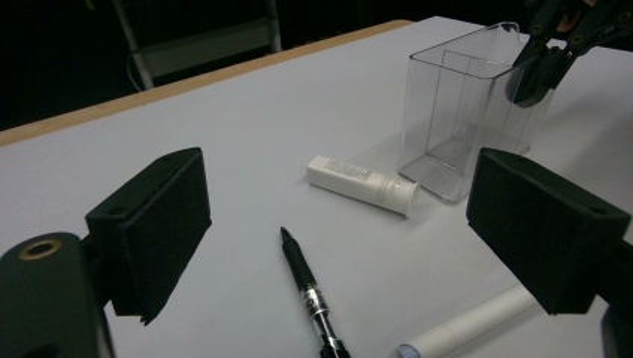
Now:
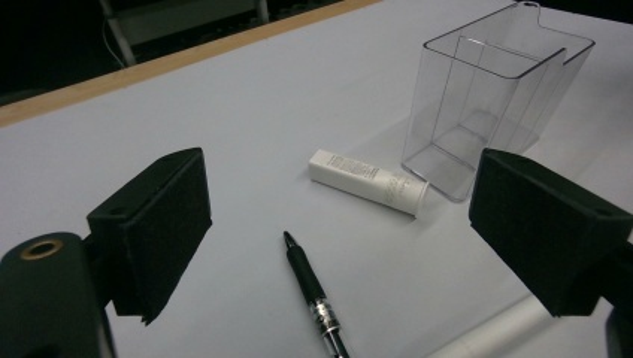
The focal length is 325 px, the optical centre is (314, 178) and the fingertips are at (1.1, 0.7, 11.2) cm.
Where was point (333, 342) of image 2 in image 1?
[322, 322]
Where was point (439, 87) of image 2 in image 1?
[426, 94]
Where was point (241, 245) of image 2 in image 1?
[239, 239]
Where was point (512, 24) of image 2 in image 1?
[494, 43]
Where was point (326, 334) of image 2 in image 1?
[315, 317]
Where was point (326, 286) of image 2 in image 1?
[317, 274]
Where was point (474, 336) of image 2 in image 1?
[457, 321]
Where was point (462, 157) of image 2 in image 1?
[455, 165]
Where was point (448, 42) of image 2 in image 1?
[434, 54]
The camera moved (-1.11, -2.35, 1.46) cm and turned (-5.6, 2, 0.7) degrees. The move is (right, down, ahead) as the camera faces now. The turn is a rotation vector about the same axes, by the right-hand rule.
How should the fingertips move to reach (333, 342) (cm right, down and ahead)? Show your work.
Same point in image 1: (322, 322)
Lens distortion: small
With the camera's turn undone = (322, 322) rotated by (5.6, -2, -0.7) degrees = (312, 285)
Parallax in y = 285 - 342 = -57 px
Pixels from centre = 285 - 178 = 107 px
Depth = (focal length × move down - pixels from centre × move ahead) / parallax = (325 × (-2.35) - 107 × 1.46) / (-57) = (-763.75 - 156.22) / (-57) = -919.97 / (-57) = 16.1 cm
Right of the camera = (x - centre x) × depth / focal length = (333 - 314) × 16.1 / 325 = 0.9 cm
Down from the camera = (y - centre y) × depth / focal length = (342 - 178) × 16.1 / 325 = 8.1 cm
Offset = (right, down, depth) - fingertips = (0.9, 8.1, 16.1) - (1.1, 0.7, 11.2) = (-0.2, 7.4, 4.9) cm
Would closing now pinch that exact spot? no
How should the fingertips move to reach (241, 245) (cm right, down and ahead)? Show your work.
Same point in image 1: (239, 239)
Lens distortion: small
With the camera's turn undone = (239, 239) rotated by (5.6, -2, -0.7) degrees = (229, 208)
Parallax in y = 208 - 245 = -37 px
Pixels from centre = 208 - 178 = 30 px
Depth = (focal length × move down - pixels from centre × move ahead) / parallax = (325 × (-2.35) - 30 × 1.46) / (-37) = (-763.75 - 43.8) / (-37) = -807.55 / (-37) = 21.8 cm
Right of the camera = (x - centre x) × depth / focal length = (241 - 314) × 21.8 / 325 = -4.9 cm
Down from the camera = (y - centre y) × depth / focal length = (245 - 178) × 21.8 / 325 = 4.5 cm
Offset = (right, down, depth) - fingertips = (-4.9, 4.5, 21.8) - (1.1, 0.7, 11.2) = (-6.0, 3.8, 10.6) cm
Would closing now pinch that exact spot? no
